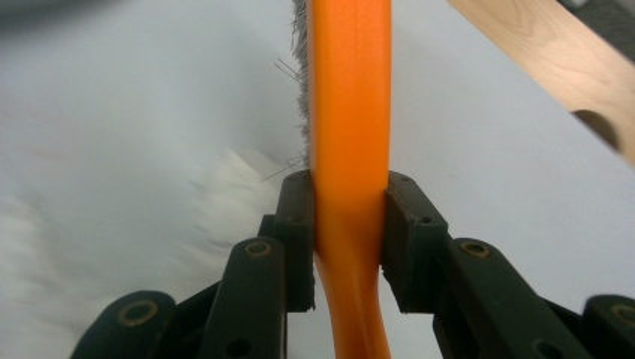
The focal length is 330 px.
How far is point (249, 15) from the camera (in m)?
0.23
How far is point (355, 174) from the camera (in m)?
0.09
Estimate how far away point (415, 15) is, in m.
0.24
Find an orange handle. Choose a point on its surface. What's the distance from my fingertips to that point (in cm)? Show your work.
Where the fingertips would meet: at (342, 198), depth ≈ 11.2 cm
Orange handle: at (349, 23), depth ≈ 8.3 cm
Forward = object depth - fingertip depth = 8.3 - 11.2 = -2.9 cm
Right of the fingertips ≈ 0.0 cm
Down from the fingertips ≈ -4.7 cm
Straight-line distance = √(forward² + right² + down²) = √((-2.9)² + 0.0² + (-4.7)²) = 5.5 cm
